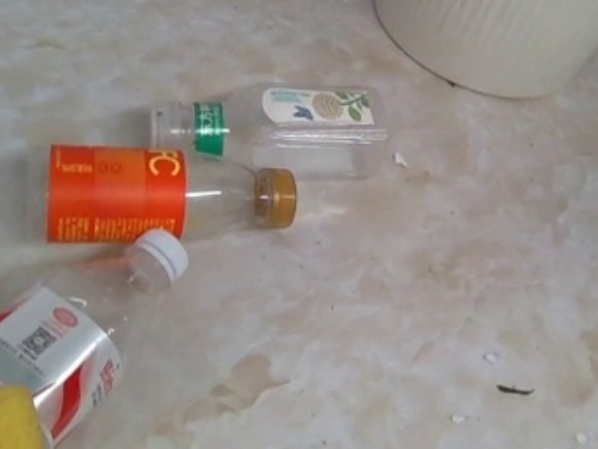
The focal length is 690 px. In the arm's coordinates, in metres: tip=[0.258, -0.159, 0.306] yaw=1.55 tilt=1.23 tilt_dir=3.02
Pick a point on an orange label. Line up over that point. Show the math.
Orange label: at (107, 193)
Where the gripper would land: below the image
Error right in the image ≈ -0.089 m
Error up in the image ≈ 0.220 m
Image right, in the arm's axes = (cos(yaw), sin(yaw)) = (cos(1.55), sin(1.55)) = (0.021, 1.000)
Image up, in the arm's axes = (-sin(yaw), cos(yaw)) = (-1.000, 0.021)
Move = error right × image right + error up × image up = -0.089 × (0.021, 1.000) + 0.220 × (-1.000, 0.021) = (-0.222, -0.084) m
New position = tip + move = (0.258, -0.159) + (-0.222, -0.084) = (0.036, -0.243) m
Distance to move = √((-0.222)² + (-0.084)²) = 0.237 m
Lined up to begin with (within 0.02 m)? 0.237 ≥ 0.02, so no
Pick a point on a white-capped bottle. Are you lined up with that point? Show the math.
White-capped bottle: at (314, 132)
Where the gripper would land: below the image
Error right in the image ≈ 0.027 m
Error up in the image ≈ 0.307 m
Image right, in the arm's axes = (cos(yaw), sin(yaw)) = (cos(1.55), sin(1.55)) = (0.021, 1.000)
Image up, in the arm's axes = (-sin(yaw), cos(yaw)) = (-1.000, 0.021)
Move = error right × image right + error up × image up = 0.027 × (0.021, 1.000) + 0.307 × (-1.000, 0.021) = (-0.306, 0.033) m
New position = tip + move = (0.258, -0.159) + (-0.306, 0.033) = (-0.048, -0.126) m
Distance to move = √((-0.306)² + 0.033²) = 0.308 m
Lined up (within 0.02 m)? 0.308 ≥ 0.02, so no
